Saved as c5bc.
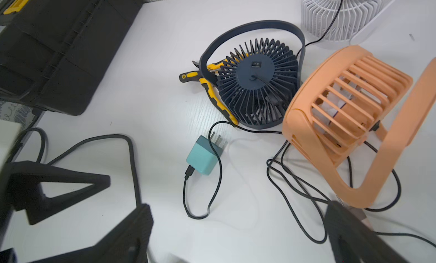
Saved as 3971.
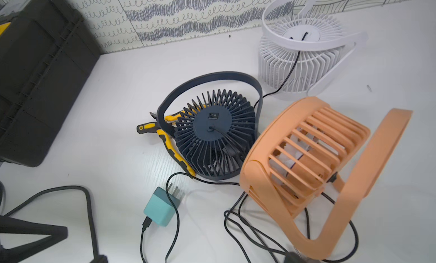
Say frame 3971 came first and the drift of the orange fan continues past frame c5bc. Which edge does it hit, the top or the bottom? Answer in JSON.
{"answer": "the top"}
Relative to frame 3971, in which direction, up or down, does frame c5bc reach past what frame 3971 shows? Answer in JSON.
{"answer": "down"}
